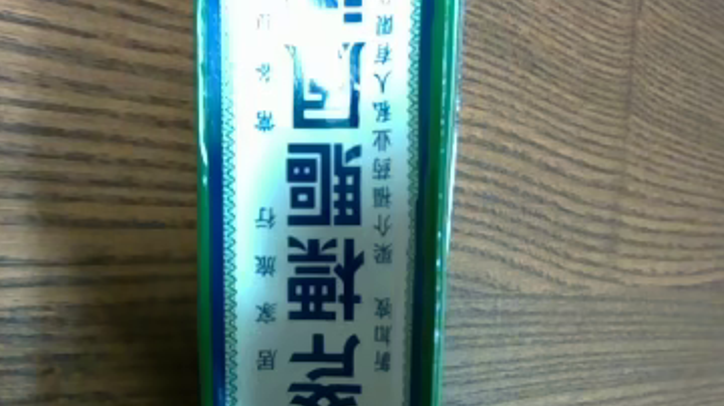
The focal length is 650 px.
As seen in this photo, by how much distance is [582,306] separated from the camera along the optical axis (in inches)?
6.35

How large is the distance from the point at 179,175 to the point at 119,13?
2.3 centimetres

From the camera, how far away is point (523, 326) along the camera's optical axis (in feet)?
0.48

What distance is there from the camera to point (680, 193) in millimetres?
196

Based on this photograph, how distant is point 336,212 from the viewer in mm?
73

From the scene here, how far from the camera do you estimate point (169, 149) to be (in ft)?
0.30

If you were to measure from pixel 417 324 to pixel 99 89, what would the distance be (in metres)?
0.05

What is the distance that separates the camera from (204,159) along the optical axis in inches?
2.86

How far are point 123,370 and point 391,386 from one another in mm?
38

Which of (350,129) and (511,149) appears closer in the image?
(350,129)

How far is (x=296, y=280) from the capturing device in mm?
73

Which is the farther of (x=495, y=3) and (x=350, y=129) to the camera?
(x=495, y=3)

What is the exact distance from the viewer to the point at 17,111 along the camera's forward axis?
0.256ft

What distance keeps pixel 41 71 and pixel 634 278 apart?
154 mm

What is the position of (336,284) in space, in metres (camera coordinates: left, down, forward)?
(0.003, 0.009, 0.073)

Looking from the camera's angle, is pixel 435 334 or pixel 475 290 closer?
pixel 435 334

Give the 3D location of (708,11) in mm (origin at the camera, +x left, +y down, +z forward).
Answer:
(-105, -58, 208)

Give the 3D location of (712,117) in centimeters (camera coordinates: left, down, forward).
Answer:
(-10.8, -2.6, 21.0)

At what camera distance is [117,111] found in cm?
8.6

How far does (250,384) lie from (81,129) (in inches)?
1.56

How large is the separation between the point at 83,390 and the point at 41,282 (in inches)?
0.61
